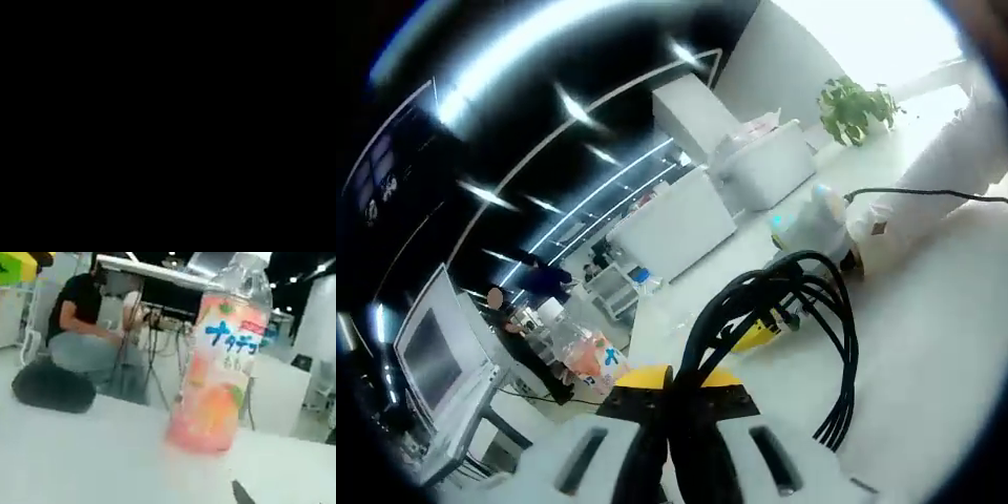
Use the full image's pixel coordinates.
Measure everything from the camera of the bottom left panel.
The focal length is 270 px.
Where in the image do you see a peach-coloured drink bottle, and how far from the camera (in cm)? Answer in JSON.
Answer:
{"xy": [221, 364], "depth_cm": 21.7}

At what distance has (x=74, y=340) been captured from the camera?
1529 millimetres

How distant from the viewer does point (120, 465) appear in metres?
0.192

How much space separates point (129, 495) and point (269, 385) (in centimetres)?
172.4

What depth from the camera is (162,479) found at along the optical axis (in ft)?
0.610

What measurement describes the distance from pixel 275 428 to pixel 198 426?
1.732 m

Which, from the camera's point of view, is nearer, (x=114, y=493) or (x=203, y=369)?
(x=114, y=493)

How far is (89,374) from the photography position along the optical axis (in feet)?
4.887

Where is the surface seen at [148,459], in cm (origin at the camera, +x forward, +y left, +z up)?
(21.1, 1.8, -6.4)

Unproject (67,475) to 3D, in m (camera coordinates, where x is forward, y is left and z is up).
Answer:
(0.164, 0.072, -0.061)

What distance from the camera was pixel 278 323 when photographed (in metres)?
4.756

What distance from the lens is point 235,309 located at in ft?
0.693

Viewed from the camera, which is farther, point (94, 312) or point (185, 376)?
point (94, 312)

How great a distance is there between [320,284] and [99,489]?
16.545ft

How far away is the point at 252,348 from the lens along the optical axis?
0.733 feet

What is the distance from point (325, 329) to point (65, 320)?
3912mm

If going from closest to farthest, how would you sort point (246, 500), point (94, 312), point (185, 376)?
point (246, 500) < point (185, 376) < point (94, 312)

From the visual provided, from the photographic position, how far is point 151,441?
24.3cm
